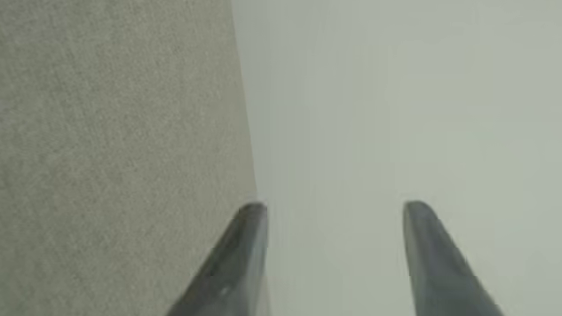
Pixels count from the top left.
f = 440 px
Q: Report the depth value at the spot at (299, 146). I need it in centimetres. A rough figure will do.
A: around 67 cm
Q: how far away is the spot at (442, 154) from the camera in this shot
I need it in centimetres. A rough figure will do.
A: around 63 cm
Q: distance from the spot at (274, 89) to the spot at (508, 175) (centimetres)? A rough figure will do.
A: around 37 cm
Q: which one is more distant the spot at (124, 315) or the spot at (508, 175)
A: the spot at (508, 175)
